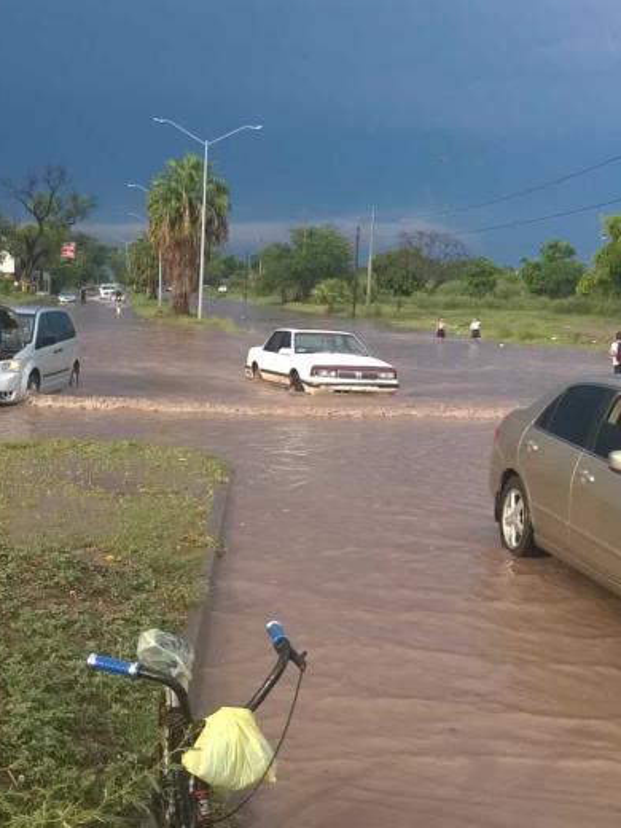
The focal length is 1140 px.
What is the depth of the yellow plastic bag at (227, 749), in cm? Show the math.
Endpoints: (182, 755), (274, 755)
Physical size ≈ 25.5 cm
Size in pixels = 274 - 182 = 92 px
Distance = focal length × physical size / size in pixels = 1140 × 25.5 / 92 = 316.0 cm
